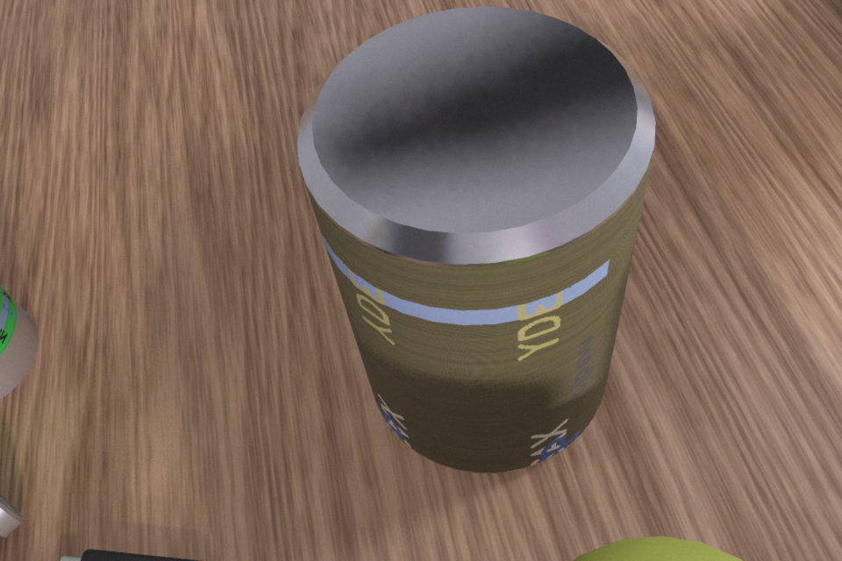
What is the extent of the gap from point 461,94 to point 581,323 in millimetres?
55

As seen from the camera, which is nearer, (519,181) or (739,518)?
(519,181)

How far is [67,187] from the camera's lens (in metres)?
0.315

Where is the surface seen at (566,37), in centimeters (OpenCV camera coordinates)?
(3.1, -5.3, 16.9)

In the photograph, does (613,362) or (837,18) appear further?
(837,18)

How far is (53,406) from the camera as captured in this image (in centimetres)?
25.7

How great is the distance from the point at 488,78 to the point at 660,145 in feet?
0.502

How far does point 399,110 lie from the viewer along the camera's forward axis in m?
0.161

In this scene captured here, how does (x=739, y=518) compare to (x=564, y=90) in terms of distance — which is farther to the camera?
(x=739, y=518)

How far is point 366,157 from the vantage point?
15.5cm

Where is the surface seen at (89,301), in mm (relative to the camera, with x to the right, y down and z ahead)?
(-119, 8, 280)

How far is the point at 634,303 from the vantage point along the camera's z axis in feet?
0.845

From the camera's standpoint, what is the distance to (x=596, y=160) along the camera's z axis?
5.83 inches

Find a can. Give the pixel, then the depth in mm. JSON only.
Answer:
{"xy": [481, 224], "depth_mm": 142}

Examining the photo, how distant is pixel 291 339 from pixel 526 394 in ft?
0.338

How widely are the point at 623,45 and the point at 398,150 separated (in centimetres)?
21.1

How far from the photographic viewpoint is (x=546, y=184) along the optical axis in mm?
146

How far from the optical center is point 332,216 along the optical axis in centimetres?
15.1
